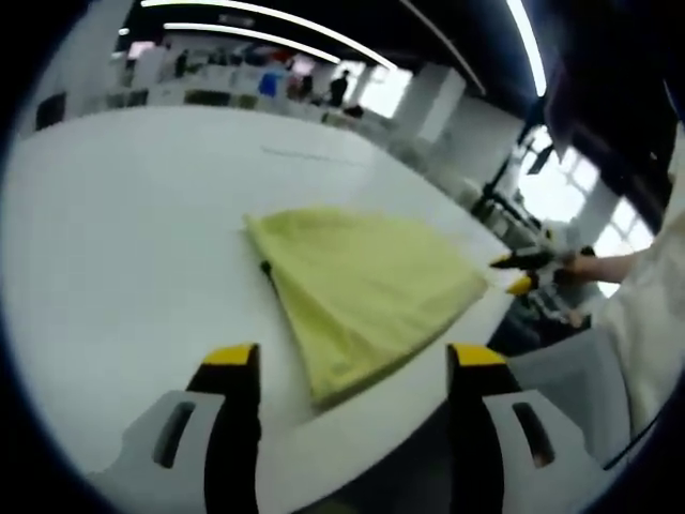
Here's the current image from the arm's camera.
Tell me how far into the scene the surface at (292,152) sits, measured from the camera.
21.4 in
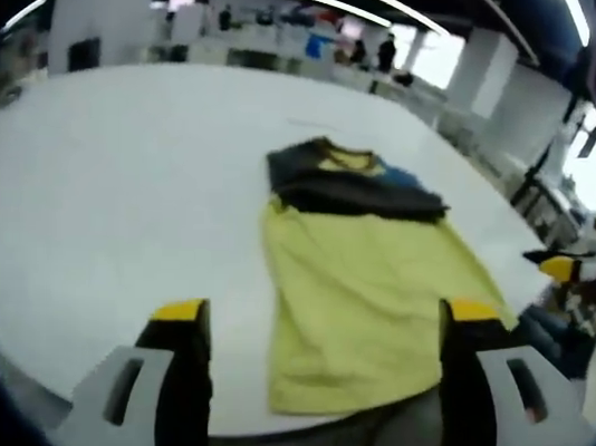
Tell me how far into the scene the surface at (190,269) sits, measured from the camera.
8.8 in
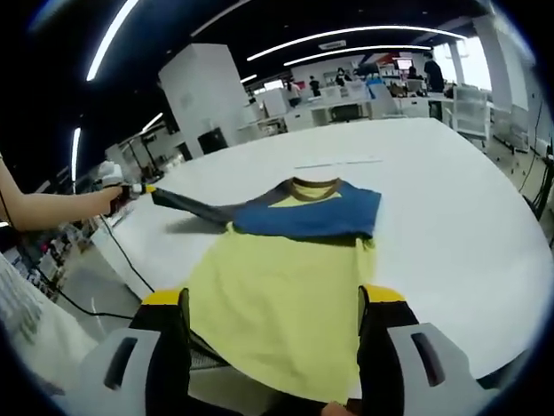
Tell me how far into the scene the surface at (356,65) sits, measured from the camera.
175.3 in
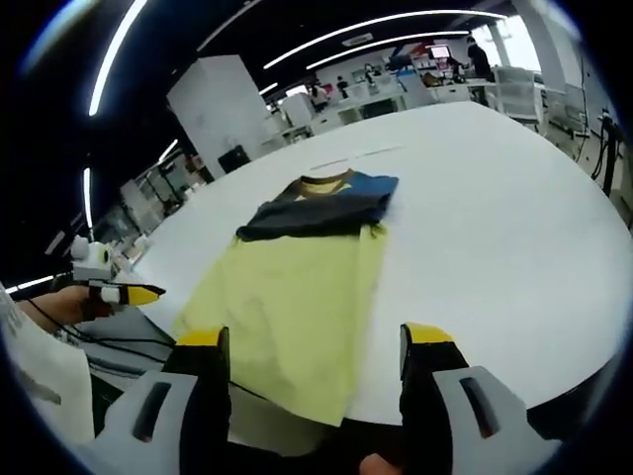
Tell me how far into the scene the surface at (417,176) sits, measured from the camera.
13.5 in
